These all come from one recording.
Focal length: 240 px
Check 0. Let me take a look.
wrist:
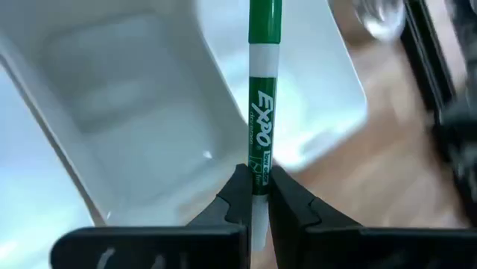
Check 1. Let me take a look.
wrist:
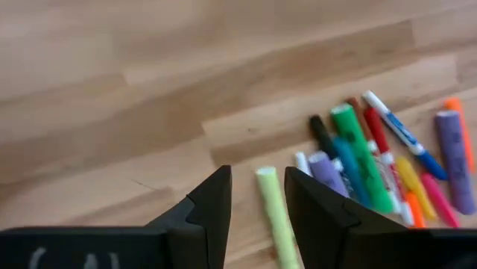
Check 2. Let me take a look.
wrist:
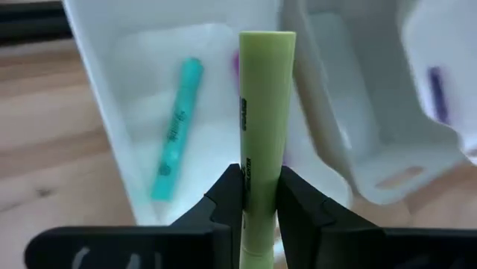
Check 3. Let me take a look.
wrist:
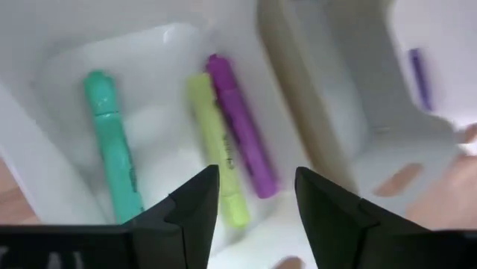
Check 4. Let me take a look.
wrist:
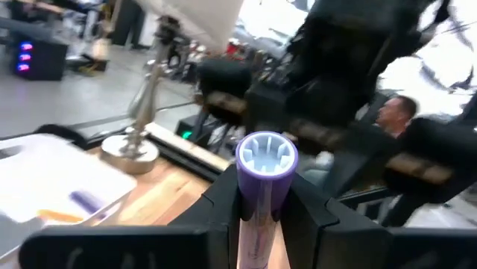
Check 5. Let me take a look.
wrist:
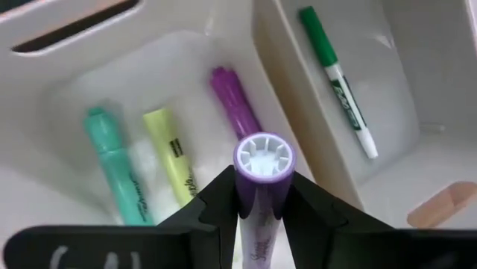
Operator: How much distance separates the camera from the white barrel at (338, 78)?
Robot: 187 mm.
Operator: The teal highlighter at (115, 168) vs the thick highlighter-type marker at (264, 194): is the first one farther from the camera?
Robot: Yes.
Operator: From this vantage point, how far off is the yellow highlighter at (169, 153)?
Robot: 155 mm.
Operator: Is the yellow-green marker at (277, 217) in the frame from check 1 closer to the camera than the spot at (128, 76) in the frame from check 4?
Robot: Yes.
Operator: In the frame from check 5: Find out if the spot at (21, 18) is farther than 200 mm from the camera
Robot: No.
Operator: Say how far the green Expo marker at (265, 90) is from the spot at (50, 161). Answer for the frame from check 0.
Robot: 211 mm.
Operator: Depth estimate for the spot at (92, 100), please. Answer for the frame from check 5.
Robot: 155 mm.
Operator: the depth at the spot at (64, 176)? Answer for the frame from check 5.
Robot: 146 mm.
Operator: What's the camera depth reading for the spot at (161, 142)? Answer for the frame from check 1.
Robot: 200 mm.
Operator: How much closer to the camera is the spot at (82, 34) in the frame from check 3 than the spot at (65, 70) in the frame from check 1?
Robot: 27 mm.
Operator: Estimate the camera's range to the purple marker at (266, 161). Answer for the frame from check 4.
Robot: 76 mm.
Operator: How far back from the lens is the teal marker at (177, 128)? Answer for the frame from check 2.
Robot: 195 mm.
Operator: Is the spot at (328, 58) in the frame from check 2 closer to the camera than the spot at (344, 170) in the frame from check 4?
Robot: No.
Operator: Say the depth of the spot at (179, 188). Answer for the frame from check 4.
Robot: 589 mm.
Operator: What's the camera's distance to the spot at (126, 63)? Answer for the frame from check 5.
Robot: 157 mm.
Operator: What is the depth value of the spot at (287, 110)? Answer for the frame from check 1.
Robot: 222 mm.
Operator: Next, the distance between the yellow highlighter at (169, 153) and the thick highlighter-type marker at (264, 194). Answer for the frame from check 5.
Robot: 97 mm.
